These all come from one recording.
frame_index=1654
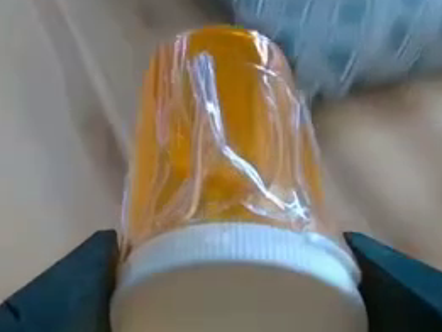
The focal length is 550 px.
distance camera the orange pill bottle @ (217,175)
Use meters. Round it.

roughly 0.09 m

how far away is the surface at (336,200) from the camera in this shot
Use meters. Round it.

roughly 0.25 m

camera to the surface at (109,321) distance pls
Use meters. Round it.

roughly 0.09 m

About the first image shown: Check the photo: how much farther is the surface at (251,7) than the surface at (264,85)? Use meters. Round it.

roughly 0.19 m

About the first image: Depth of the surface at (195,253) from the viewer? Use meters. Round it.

roughly 0.08 m

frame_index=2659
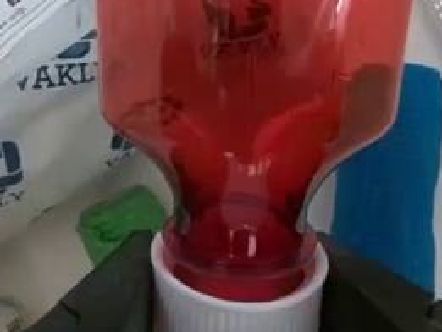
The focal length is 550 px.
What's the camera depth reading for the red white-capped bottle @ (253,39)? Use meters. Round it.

roughly 0.07 m

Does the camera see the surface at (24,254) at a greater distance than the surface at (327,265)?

yes

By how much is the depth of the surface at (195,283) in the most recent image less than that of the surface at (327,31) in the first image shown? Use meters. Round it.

0.21 m

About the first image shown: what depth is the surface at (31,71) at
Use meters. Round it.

roughly 0.27 m

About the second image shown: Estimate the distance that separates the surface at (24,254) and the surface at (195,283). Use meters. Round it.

roughly 0.14 m

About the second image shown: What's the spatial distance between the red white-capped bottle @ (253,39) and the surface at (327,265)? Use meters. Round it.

roughly 0.04 m

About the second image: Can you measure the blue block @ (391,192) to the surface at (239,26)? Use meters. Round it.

roughly 0.13 m

